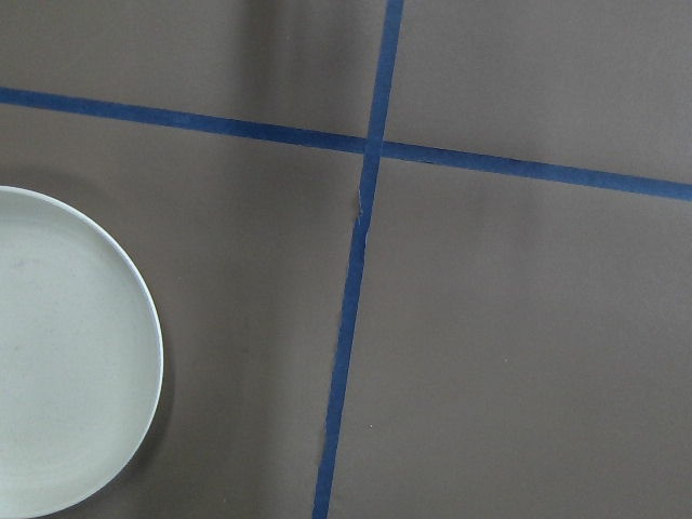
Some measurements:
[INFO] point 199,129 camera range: 0.31 meters
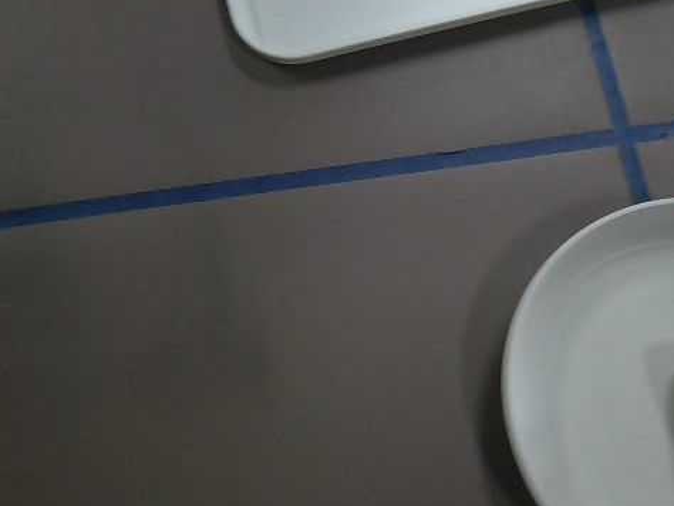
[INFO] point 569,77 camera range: 0.38 meters
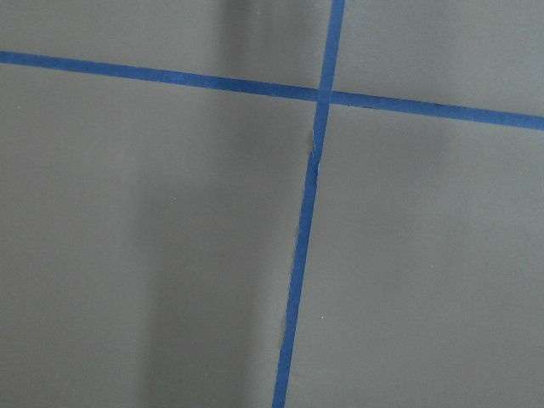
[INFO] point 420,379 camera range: 0.32 meters
